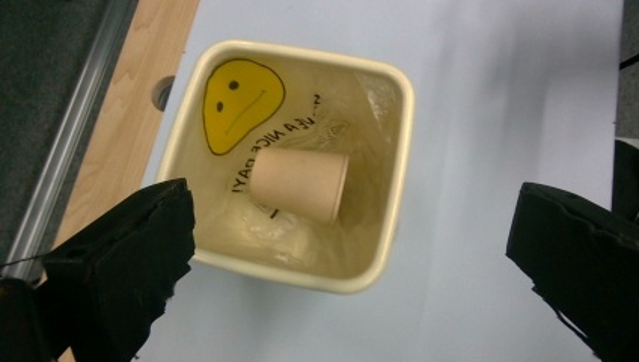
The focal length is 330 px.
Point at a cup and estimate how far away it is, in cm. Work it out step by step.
Pixel: (299, 183)
Edges: (250, 173), (342, 190)
Span in the image = sqrt((342 - 250)^2 + (190 - 173)^2) = 94 px
Physical span ≈ 8.4 cm
Distance from the camera = focal length * physical span / span in the image = 330 * 8.4 / 94 = 29.5 cm
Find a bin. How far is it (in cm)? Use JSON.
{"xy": [401, 142], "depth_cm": 21.2}
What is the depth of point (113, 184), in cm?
39.7
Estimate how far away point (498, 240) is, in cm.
33.5
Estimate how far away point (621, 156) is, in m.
0.380
